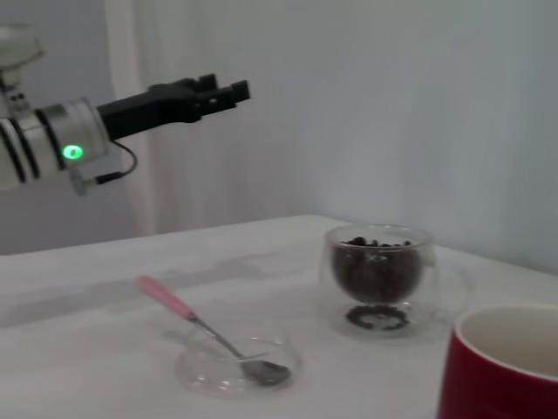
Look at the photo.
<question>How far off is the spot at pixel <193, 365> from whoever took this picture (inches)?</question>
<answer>16.0</answer>
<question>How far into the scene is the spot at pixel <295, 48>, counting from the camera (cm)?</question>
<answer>87.0</answer>
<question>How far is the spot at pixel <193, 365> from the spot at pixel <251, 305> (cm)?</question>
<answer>12.7</answer>
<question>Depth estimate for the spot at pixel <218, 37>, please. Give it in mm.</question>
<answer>1057</answer>
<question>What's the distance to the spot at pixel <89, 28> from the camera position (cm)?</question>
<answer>144.3</answer>
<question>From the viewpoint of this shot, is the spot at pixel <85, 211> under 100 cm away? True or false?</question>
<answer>False.</answer>
